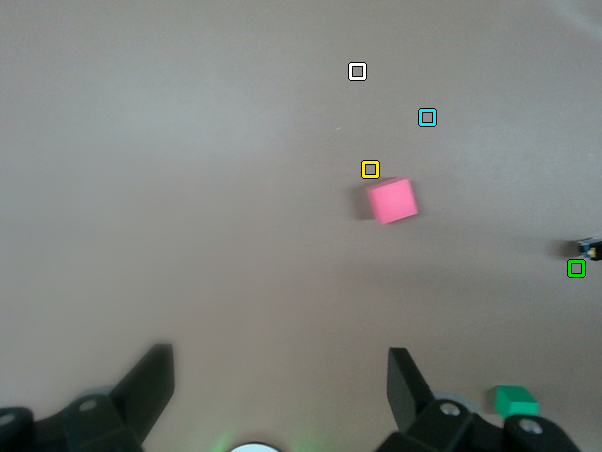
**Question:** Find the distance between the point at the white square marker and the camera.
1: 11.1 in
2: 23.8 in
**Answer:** 2

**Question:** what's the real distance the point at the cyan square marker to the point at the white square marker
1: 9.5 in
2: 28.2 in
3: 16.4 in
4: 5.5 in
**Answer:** 4

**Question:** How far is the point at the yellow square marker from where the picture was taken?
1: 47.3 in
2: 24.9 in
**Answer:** 2

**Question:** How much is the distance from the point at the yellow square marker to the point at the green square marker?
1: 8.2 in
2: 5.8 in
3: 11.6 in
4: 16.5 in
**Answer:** 4

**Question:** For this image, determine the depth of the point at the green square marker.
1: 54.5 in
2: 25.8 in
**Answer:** 2

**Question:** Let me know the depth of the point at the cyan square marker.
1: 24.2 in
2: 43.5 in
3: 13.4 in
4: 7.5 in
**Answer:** 1

